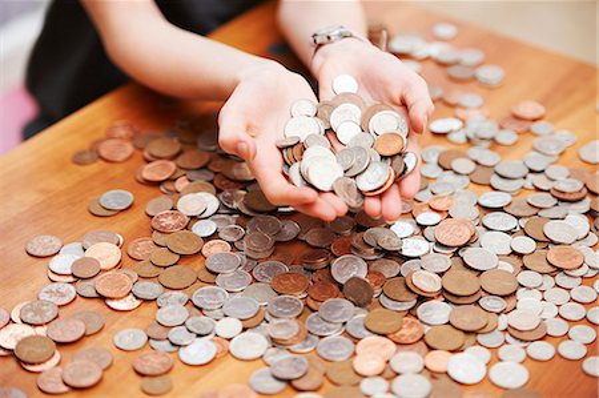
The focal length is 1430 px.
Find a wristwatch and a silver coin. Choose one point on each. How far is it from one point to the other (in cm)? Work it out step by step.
Wristwatch: pixel (332, 36), depth: about 112.2 cm
Silver coin: pixel (466, 369), depth: about 91.5 cm
Gap across the image: about 25.1 cm
Depth gap = 112.2 - 91.5 = 20.7 cm
Distance = sqrt(gap across the image^2 + depth gap^2) = sqrt(25.1^2 + 20.7^2) = 32.5 cm
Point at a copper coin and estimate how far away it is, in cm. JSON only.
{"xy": [461, 282], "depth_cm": 96.9}
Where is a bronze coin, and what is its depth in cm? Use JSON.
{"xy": [384, 321], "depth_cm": 94.4}
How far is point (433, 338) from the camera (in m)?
0.933
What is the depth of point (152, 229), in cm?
103.3
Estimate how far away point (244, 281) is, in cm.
98.1
